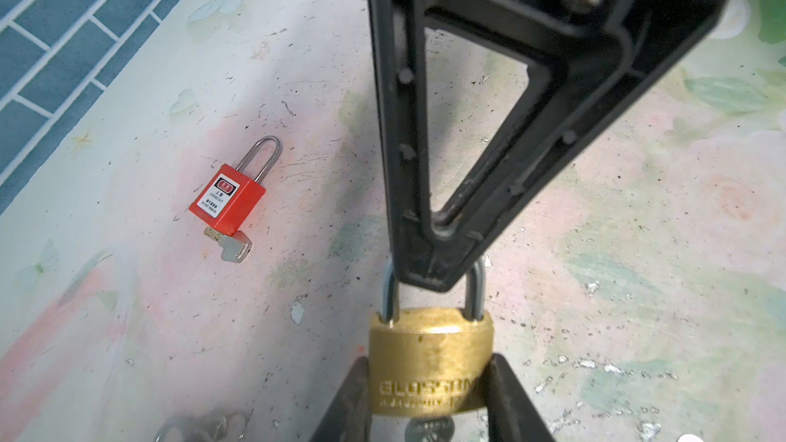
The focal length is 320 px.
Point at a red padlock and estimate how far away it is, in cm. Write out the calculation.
Position in the image: (233, 192)
Opposite edges: (222, 166), (261, 196)
Size in the image = √((261 - 222)² + (196 - 166)²) = 49 px
True size ≈ 4.2 cm
Distance = focal length · true size / size in the image = 320 · 4.2 / 49 = 27.4 cm
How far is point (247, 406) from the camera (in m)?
0.206
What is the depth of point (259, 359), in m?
0.217
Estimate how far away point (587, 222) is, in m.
0.208
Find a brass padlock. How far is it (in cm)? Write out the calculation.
Position in the image: (431, 346)
Opposite edges: (370, 338), (493, 337)
Size in the image = √((493 - 370)² + (338 - 337)²) = 123 px
True size ≈ 3.5 cm
Distance = focal length · true size / size in the image = 320 · 3.5 / 123 = 9.1 cm
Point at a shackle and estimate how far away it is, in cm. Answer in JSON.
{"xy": [475, 285], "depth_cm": 9.1}
